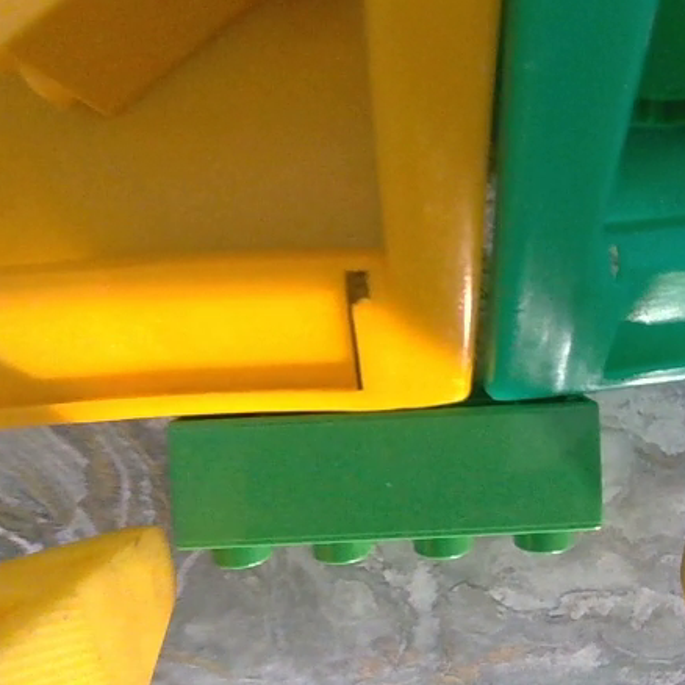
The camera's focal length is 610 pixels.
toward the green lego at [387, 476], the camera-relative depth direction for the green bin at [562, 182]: farther
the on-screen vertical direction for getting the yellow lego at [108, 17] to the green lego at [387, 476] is down
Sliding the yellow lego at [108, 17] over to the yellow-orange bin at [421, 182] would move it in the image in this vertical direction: down.
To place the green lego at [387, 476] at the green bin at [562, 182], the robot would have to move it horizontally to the right in the image.
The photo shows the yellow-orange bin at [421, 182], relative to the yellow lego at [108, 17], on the right.
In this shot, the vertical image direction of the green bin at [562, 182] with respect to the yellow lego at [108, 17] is down.
